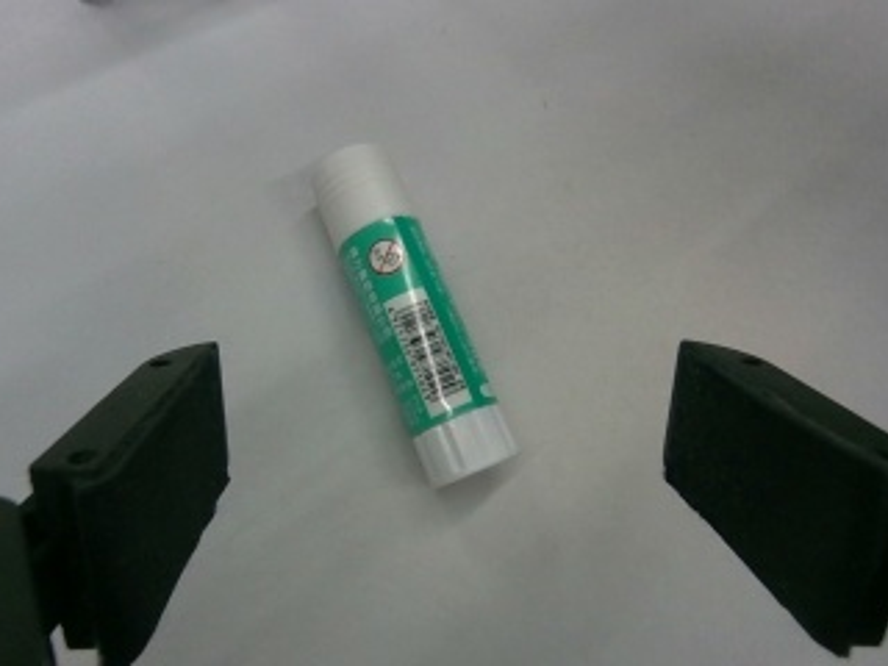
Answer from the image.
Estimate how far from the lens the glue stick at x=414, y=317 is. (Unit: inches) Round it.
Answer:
6 in
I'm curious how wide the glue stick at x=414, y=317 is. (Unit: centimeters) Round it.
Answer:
2 cm
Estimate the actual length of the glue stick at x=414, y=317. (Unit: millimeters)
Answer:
95 mm
